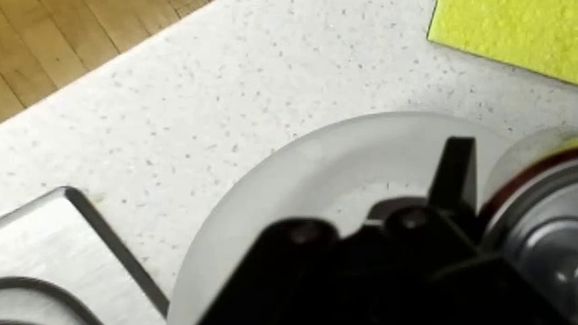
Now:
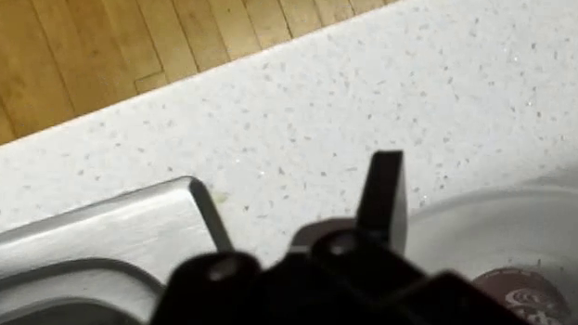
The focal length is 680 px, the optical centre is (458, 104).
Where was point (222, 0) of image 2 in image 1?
[47, 50]
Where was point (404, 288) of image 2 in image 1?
on the gripper
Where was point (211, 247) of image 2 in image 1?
[100, 243]
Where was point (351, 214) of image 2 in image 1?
[220, 184]
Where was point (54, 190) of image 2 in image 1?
out of view
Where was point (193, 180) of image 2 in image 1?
[68, 189]
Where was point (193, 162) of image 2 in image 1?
[64, 174]
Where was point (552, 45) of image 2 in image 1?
[358, 8]
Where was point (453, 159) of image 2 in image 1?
[297, 118]
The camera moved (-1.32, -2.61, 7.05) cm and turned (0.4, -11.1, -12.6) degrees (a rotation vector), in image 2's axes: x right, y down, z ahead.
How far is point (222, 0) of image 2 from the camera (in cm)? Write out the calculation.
Same point in image 1: (47, 50)
Lens distortion: small
Without the rotation = (47, 50) rotated by (-0.4, 11.1, 12.6) degrees = (228, -8)
Parallax in y = -8 − 0 = -8 px, too small to triangulate
Estimated depth ≈ 117.8 cm
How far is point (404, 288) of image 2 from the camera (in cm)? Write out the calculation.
Same point in image 1: it moves with the camera, so can't triangulate
Estimated depth ≈ 9.8 cm
